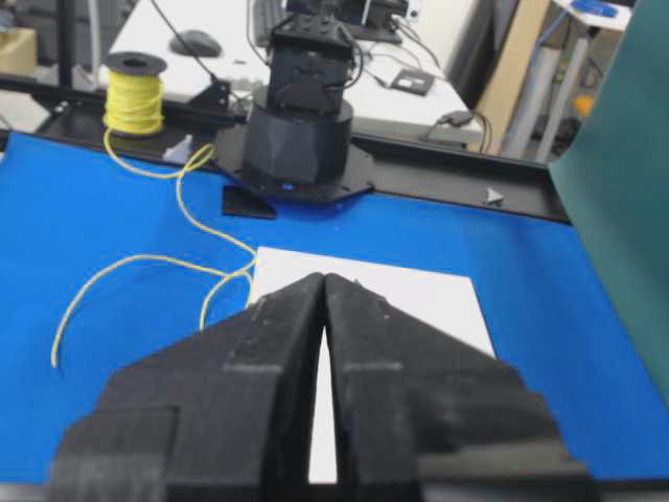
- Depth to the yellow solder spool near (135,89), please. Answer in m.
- about 0.799 m
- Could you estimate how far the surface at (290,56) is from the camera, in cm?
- about 64.7 cm
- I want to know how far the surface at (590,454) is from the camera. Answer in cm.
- about 51.3 cm
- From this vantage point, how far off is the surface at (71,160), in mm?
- about 758 mm
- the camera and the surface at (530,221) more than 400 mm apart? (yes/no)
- yes
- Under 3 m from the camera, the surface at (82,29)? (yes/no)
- yes
